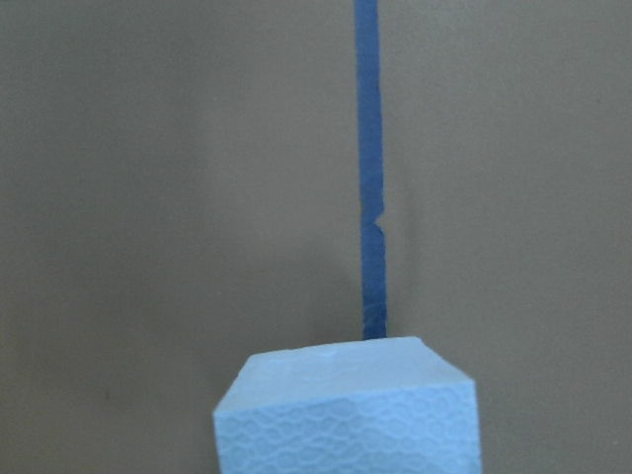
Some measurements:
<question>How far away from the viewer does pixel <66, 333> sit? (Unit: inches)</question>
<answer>Measured from the camera, pixel <66, 333> is 7.3 inches away.</answer>
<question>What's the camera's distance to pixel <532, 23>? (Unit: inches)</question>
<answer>The distance between the lens and pixel <532, 23> is 7.4 inches.</answer>
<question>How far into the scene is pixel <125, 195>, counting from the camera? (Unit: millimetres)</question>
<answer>Relative to the camera, pixel <125, 195> sits at a depth of 189 millimetres.</answer>
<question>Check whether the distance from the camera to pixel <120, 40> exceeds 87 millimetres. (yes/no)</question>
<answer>yes</answer>
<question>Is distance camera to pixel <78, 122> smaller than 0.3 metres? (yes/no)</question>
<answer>yes</answer>
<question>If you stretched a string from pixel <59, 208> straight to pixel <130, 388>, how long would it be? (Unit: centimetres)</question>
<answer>The straight-line distance between pixel <59, 208> and pixel <130, 388> is 7.9 centimetres.</answer>
